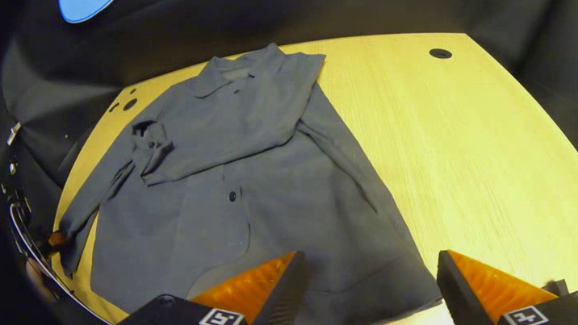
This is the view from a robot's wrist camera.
Report the depth value at the wooden table at [487, 149].
Options: 3.8 centimetres | 7.4 centimetres | 14.6 centimetres | 28.5 centimetres
=> 28.5 centimetres
Next, the distance between the wooden table at [487, 149] and the grey button-front shirt at [236, 189].
Options: 35.5 centimetres | 77.9 centimetres
=> 35.5 centimetres
Any idea how far the spot at pixel [357, 245] is from the spot at pixel [376, 38]?
Options: 113.9 centimetres | 14.3 centimetres | 57.0 centimetres | 28.5 centimetres
=> 57.0 centimetres
Estimate depth: the grey button-front shirt at [236, 189].
Options: 138.1 centimetres | 17.1 centimetres | 34.3 centimetres | 68.8 centimetres
=> 34.3 centimetres
Next: the spot at pixel [392, 43] or the spot at pixel [274, 210], which is closer to the camera?
Options: the spot at pixel [274, 210] | the spot at pixel [392, 43]
=> the spot at pixel [274, 210]
